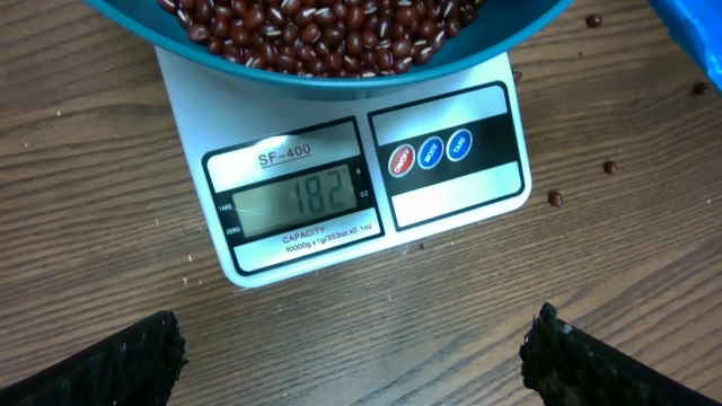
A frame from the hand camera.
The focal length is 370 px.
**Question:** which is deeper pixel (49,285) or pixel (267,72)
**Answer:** Pixel (49,285).

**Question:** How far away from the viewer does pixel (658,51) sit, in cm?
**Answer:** 20.8 cm.

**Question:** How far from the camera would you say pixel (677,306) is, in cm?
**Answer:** 20.8 cm.

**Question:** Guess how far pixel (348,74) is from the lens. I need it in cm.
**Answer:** 13.1 cm.

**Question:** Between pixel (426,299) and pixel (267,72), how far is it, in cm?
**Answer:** 14.4 cm.

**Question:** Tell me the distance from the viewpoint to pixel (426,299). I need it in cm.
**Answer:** 18.7 cm.

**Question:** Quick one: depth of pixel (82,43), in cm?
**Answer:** 16.6 cm.

